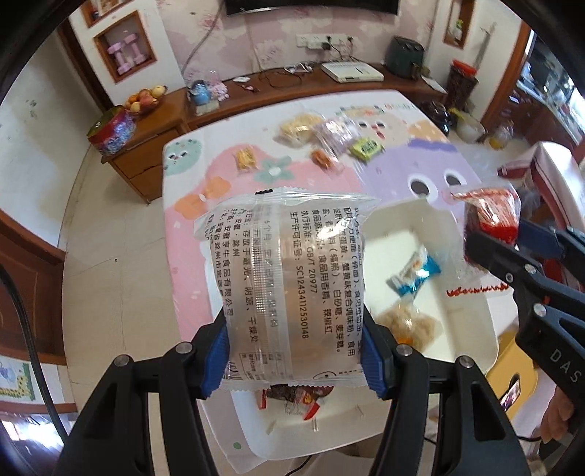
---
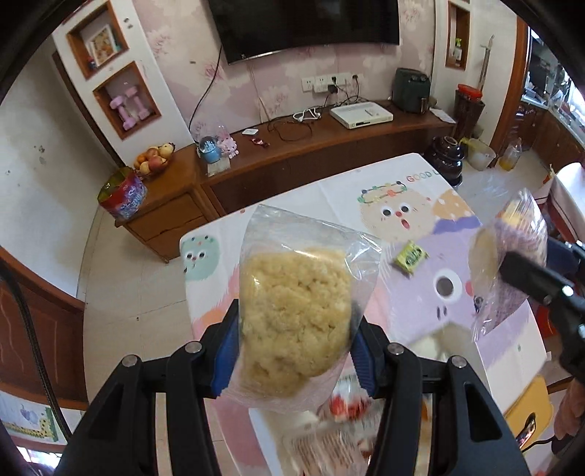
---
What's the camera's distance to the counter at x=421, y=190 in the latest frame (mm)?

456 mm or so.

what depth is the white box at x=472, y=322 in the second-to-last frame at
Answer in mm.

Looks like 220 mm.

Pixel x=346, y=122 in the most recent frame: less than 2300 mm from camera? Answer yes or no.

Yes

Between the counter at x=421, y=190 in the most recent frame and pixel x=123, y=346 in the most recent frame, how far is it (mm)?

Best guess: 1686 mm.

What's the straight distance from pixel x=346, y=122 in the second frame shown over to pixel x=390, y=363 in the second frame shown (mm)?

The distance is about 1301 mm.

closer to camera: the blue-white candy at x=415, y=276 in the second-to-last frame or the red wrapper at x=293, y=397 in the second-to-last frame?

The closer one is the red wrapper.

